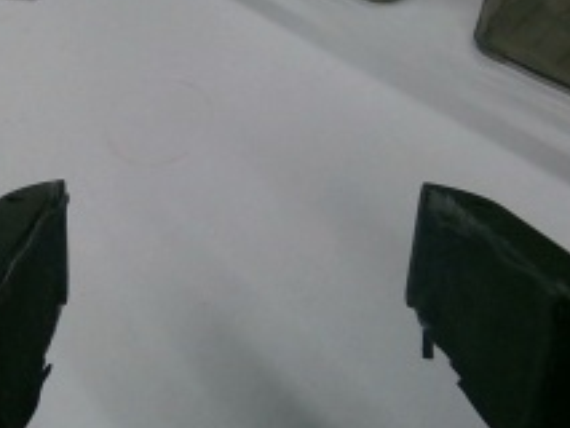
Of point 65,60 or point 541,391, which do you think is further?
point 65,60

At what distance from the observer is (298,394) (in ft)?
0.49

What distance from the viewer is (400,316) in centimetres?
15.8

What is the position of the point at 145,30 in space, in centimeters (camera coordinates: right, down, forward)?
(-5.6, -7.4, 22.5)

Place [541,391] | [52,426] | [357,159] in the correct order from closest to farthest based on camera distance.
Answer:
[541,391] → [52,426] → [357,159]

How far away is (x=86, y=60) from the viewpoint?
8.58 inches

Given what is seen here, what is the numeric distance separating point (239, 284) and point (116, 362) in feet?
0.13

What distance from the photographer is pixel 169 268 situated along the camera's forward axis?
168 millimetres

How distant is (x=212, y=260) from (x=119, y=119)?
0.225ft

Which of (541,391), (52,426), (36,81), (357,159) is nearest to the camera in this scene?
(541,391)

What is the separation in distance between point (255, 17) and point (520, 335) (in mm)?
176

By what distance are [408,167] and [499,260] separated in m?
0.10

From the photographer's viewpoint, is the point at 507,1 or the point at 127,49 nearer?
the point at 507,1

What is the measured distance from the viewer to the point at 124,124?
19.9 centimetres

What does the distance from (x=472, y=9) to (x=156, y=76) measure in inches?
4.57

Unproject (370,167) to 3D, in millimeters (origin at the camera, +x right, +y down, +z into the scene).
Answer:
(25, -14, 183)

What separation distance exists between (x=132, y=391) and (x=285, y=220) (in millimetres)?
64

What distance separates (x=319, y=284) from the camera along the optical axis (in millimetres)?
164

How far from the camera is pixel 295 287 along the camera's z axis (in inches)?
6.45

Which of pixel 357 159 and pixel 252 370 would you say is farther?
pixel 357 159

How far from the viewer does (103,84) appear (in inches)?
8.29

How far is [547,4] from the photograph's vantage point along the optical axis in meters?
0.18

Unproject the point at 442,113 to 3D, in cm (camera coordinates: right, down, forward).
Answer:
(4.8, -3.2, 19.2)
